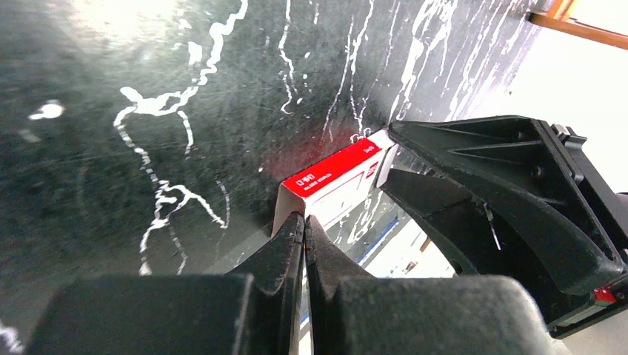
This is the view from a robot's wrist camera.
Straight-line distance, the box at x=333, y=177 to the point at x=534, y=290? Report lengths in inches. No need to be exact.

5 in

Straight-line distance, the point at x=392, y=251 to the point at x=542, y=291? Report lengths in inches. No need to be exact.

16 in

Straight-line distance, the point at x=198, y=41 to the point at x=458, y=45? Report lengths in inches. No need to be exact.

8 in

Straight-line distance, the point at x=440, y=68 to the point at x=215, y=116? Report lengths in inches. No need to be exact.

8 in

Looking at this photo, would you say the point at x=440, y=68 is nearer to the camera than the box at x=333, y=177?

no

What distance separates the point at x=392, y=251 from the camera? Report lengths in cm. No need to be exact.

56 cm

